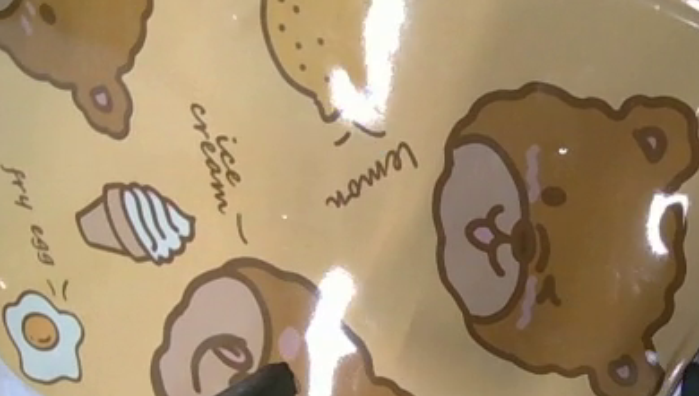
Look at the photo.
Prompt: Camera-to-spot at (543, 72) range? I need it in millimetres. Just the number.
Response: 125

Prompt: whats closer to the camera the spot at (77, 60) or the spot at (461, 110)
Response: spot at (461, 110)

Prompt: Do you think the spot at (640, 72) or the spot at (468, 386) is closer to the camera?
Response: spot at (640, 72)

